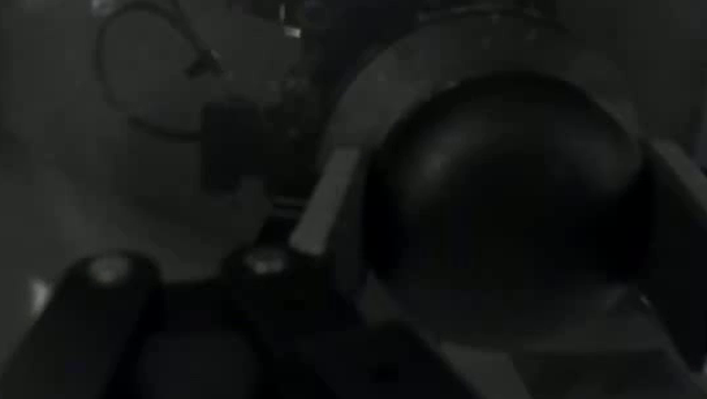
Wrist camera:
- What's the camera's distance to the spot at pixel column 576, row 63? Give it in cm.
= 17.3
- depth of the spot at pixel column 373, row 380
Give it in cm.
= 9.6
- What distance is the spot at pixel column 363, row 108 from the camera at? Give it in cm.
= 17.7
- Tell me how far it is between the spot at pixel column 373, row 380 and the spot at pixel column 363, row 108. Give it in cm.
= 8.8
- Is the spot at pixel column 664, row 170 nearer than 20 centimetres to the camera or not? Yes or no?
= Yes
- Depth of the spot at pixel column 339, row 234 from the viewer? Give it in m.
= 0.143
